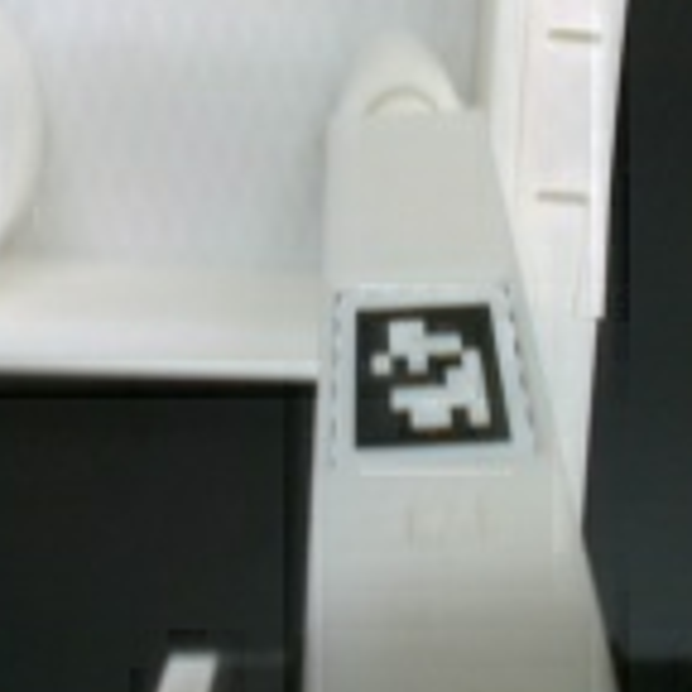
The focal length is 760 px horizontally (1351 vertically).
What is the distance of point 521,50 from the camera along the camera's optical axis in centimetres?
16.2

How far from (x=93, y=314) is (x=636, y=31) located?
5.41 inches

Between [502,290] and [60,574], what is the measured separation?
0.516 feet

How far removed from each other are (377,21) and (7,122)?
8.6 cm

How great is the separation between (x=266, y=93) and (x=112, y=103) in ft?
0.124

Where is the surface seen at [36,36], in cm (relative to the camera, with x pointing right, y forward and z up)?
(-7.5, 19.0, 4.2)

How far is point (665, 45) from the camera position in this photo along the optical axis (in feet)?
0.615

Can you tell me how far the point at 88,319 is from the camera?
0.177 meters

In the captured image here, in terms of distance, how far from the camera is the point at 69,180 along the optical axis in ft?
0.645

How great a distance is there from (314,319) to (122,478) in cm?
6.7

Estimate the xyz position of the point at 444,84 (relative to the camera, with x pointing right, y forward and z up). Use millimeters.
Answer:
(23, 173, 34)

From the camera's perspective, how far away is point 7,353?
17.7 cm

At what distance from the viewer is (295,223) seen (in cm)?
19.7

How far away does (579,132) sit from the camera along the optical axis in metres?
0.164

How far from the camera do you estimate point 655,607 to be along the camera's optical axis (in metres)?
0.219

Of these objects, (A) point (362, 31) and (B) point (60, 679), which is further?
(B) point (60, 679)

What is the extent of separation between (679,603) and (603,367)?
0.050 metres

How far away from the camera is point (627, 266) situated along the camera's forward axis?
0.199 meters

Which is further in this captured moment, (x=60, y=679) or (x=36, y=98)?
(x=60, y=679)

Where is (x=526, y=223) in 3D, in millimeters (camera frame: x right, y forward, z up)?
(41, 169, 16)

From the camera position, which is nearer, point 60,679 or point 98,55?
point 98,55
